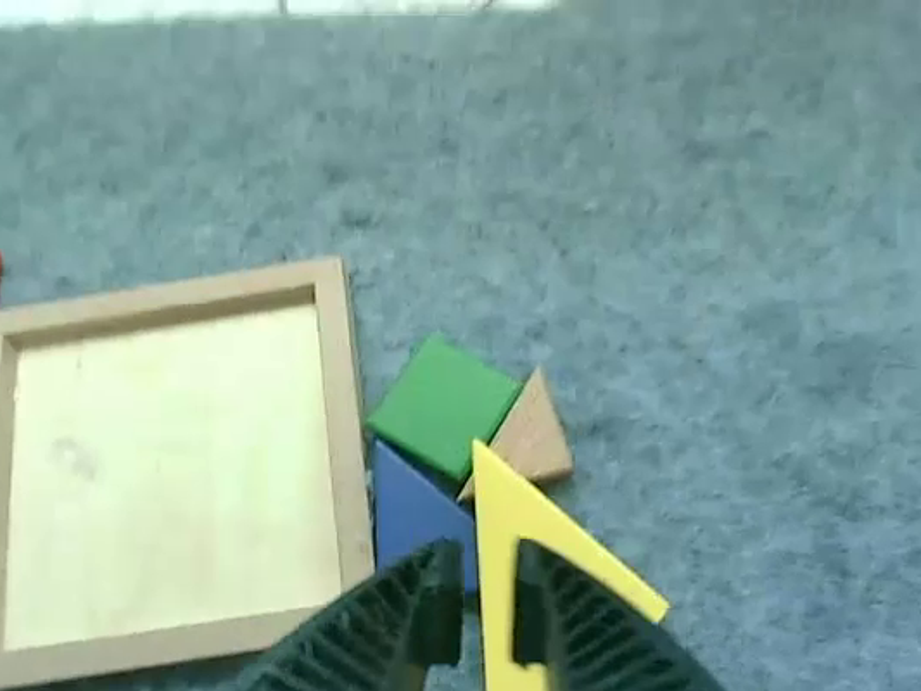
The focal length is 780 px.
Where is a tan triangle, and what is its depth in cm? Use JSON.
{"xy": [538, 444], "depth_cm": 21.6}
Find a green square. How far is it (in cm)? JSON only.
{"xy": [444, 406], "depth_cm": 22.3}
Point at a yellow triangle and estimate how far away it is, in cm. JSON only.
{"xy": [508, 513], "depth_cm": 20.6}
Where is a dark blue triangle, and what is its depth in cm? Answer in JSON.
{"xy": [408, 503], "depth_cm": 21.9}
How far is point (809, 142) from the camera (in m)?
0.239
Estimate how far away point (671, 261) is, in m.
0.234
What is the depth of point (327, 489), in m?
0.225
